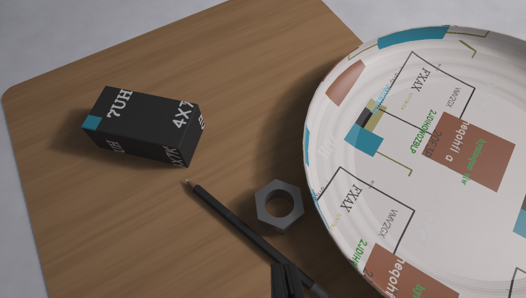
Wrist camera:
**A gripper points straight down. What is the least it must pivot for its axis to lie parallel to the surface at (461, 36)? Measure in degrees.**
29 degrees

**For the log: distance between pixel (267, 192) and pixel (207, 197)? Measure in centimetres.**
4.6 centimetres

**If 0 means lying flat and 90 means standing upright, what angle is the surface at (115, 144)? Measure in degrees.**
90 degrees

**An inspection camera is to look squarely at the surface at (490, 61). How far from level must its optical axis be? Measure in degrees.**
64 degrees

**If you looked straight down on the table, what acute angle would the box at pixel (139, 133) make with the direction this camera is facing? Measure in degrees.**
72 degrees

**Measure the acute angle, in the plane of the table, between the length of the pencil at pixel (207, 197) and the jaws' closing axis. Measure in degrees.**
42 degrees

